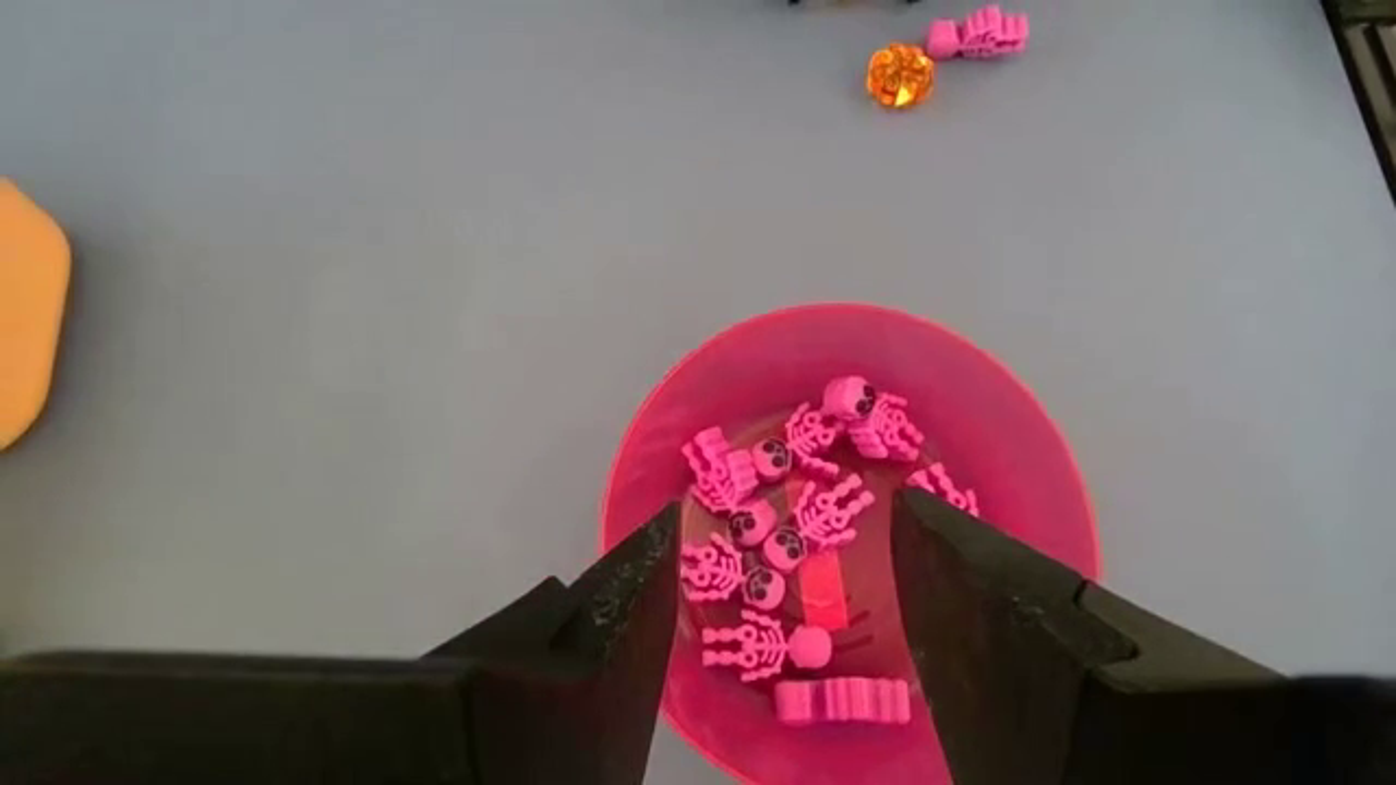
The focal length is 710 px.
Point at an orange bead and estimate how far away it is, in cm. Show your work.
Pixel: (899, 66)
Edges: (867, 76), (932, 76)
Apparent span = 932 - 867 = 65 px
Real span ~ 2.3 cm
Distance from the camera = focal length * real span / apparent span = 710 * 2.3 / 65 = 25.1 cm
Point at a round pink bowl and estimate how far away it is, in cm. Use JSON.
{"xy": [768, 360], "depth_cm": 19.6}
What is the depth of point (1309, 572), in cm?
21.4
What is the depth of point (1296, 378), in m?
0.23
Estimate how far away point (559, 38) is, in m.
0.26
